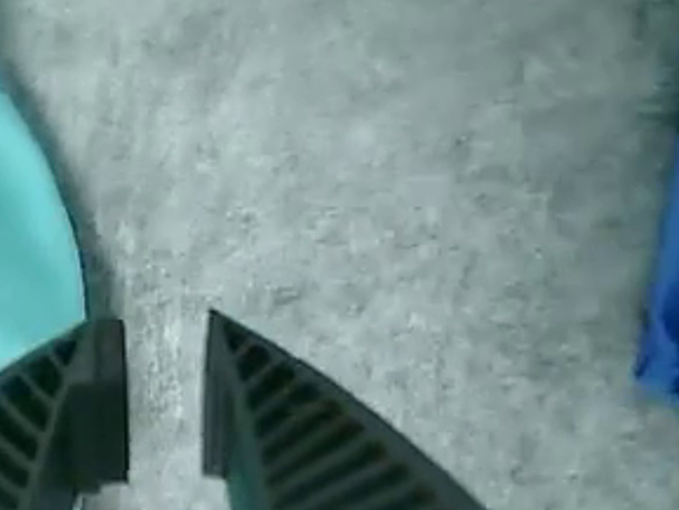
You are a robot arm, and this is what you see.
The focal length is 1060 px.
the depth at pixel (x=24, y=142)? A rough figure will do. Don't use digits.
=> Twenty-three centimetres.
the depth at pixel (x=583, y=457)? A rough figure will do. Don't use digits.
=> Twenty-seven centimetres.
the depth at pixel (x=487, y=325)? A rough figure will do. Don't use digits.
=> Twenty-six centimetres.
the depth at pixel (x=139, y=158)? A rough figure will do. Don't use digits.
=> Twenty-five centimetres.
